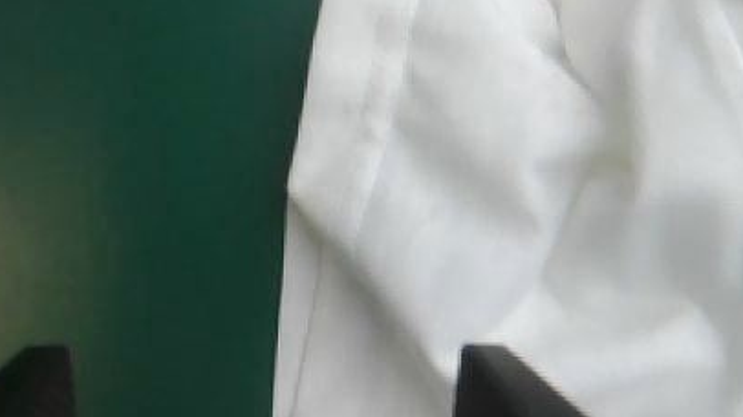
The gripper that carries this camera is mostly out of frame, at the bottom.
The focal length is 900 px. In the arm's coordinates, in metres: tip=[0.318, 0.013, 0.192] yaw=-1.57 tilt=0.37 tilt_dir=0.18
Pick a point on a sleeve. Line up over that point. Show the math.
Sleeve: at (370, 236)
Spot straight below the gripper: (297, 289)
Gap right in the image ≈ 0.019 m
Gap up in the image ≈ 0.014 m
Image right, in the arm's axes = (cos(yaw), sin(yaw)) = (cos(-1.57), sin(-1.57)) = (0.001, -1.000)
Image up, in the arm's axes = (-sin(yaw), cos(yaw)) = (1.000, 0.001)
Move = gap right · image right + gap up · image up = 0.019 · (0.001, -1.000) + 0.014 · (1.000, 0.001) = (0.014, -0.019) m
New position = tip + move = (0.318, 0.013) + (0.014, -0.019) = (0.332, -0.006) m
Distance to move = √(0.014² + (-0.019)²) = 0.024 m
Lined up already (within 0.02 m)? 0.024 ≥ 0.02, so no
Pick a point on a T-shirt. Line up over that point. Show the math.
T-shirt: at (670, 145)
Spot straight below the gripper: (297, 289)
Gap right in the image ≈ 0.086 m
Gap up in the image ≈ 0.035 m
Image right, in the arm's axes = (cos(yaw), sin(yaw)) = (cos(-1.57), sin(-1.57)) = (0.001, -1.000)
Image up, in the arm's axes = (-sin(yaw), cos(yaw)) = (1.000, 0.001)
Move = gap right · image right + gap up · image up = 0.086 · (0.001, -1.000) + 0.035 · (1.000, 0.001) = (0.035, -0.086) m
New position = tip + move = (0.318, 0.013) + (0.035, -0.086) = (0.353, -0.073) m
Distance to move = √(0.035² + (-0.086)²) = 0.093 m
Lined up already (within 0.02 m)? 0.093 ≥ 0.02, so no
